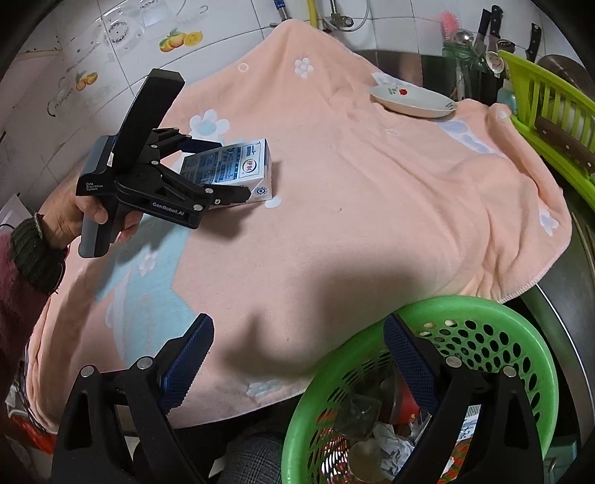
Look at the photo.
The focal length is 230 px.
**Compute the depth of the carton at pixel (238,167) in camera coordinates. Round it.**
approximately 23 cm

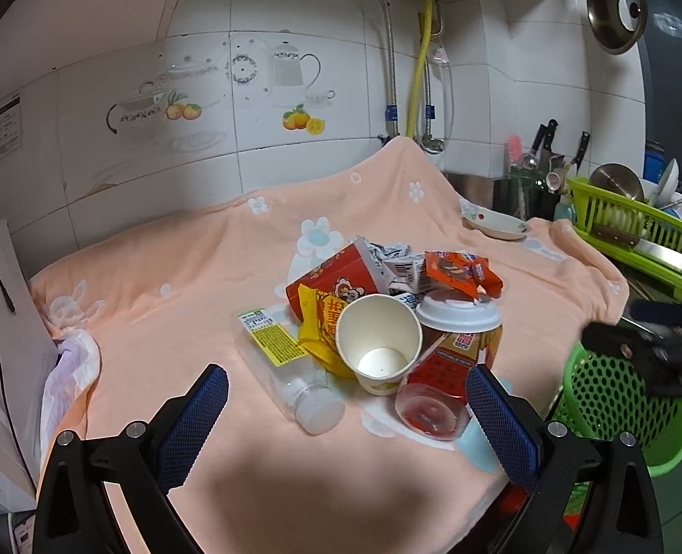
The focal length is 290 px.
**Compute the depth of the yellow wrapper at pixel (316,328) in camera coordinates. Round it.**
approximately 28 cm

